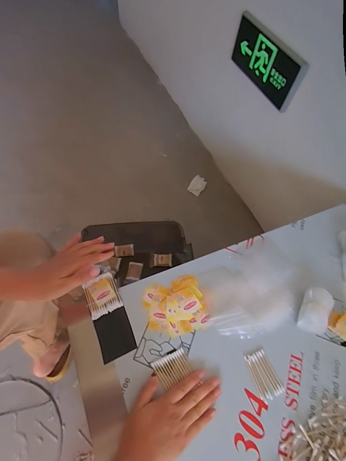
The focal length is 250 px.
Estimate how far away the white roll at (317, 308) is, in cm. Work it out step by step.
Endpoints: (322, 288), (309, 332)
Actual size ≈ 9.2 cm
Size in the image = √((322 − 309)² + (332 − 288)²) = 46 px
Depth = focal length × actual size / size in the image = 250 × 9.2 / 46 = 50.0 cm
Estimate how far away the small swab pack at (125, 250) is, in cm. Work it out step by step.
Endpoints: (114, 252), (134, 250)
Actual size ≈ 7.9 cm
Size in the image = √((134 − 114)² + (252 − 250)²) = 20 px
Depth = focal length × actual size / size in the image = 250 × 7.9 / 20 = 98.8 cm
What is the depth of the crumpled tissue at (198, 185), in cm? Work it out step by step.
Endpoints: (203, 177), (192, 194)
Actual size ≈ 9.8 cm
Size in the image = √((203 − 192)² + (194 − 177)²) = 20 px
Depth = focal length × actual size / size in the image = 250 × 9.8 / 20 = 122.5 cm
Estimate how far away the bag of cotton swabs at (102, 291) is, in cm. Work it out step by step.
Endpoints: (97, 266), (113, 311)
Actual size ≈ 9.5 cm
Size in the image = √((113 − 97)² + (311 − 266)²) = 48 px
Depth = focal length × actual size / size in the image = 250 × 9.5 / 48 = 49.5 cm
